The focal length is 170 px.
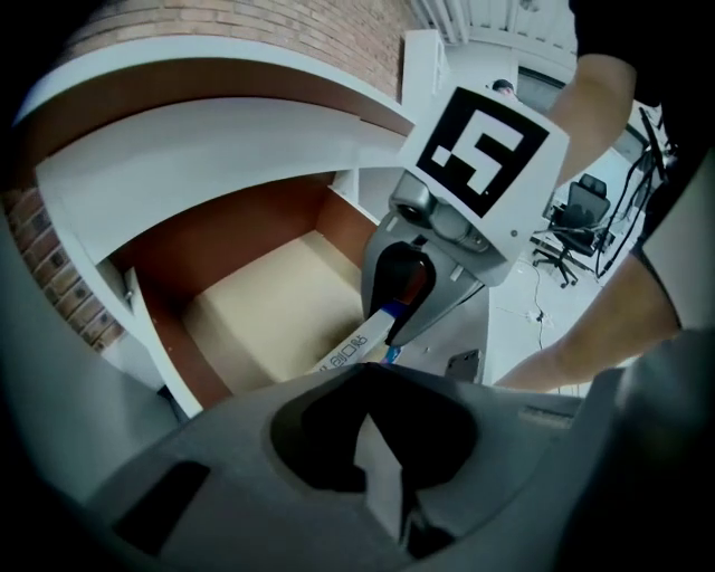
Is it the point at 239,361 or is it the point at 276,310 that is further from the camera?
the point at 276,310

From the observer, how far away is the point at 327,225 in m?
0.30

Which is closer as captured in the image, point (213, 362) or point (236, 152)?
point (236, 152)

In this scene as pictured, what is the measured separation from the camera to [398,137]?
290mm

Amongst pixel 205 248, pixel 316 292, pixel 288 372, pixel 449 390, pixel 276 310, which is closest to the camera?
pixel 449 390

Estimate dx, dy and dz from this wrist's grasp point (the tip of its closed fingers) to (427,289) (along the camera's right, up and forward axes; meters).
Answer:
(0.045, 0.049, 0.021)

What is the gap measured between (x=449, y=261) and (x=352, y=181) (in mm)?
213

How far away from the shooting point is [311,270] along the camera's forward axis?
0.912 feet

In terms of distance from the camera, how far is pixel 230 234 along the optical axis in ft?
0.56

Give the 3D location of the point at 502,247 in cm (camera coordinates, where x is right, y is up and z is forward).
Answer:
(6.9, 1.8, 6.8)

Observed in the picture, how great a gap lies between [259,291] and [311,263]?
0.322ft

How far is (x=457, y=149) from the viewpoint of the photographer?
65mm

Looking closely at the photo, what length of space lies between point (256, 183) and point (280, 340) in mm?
185

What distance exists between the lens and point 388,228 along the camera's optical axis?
0.14 meters

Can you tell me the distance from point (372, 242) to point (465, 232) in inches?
3.33

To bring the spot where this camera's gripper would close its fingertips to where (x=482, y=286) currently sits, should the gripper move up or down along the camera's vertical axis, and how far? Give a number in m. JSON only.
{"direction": "up", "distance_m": 0.052}

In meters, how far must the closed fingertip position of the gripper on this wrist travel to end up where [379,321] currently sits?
0.05

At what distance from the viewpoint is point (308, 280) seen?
0.27 m

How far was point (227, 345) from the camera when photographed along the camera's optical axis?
0.17 m

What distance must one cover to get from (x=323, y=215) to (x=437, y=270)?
249mm

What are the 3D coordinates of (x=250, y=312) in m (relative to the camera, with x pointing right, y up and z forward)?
(-0.150, -0.038, 0.205)

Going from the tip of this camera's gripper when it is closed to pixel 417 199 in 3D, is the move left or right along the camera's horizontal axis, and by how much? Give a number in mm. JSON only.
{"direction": "right", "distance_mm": 25}

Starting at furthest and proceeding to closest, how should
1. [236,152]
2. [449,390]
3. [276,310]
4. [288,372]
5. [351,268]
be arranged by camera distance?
[351,268]
[276,310]
[288,372]
[236,152]
[449,390]

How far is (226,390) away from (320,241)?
0.28m

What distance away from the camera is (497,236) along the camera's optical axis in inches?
2.67

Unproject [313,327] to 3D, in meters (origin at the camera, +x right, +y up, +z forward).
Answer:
(-0.068, -0.063, 0.233)

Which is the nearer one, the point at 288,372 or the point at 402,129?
the point at 288,372
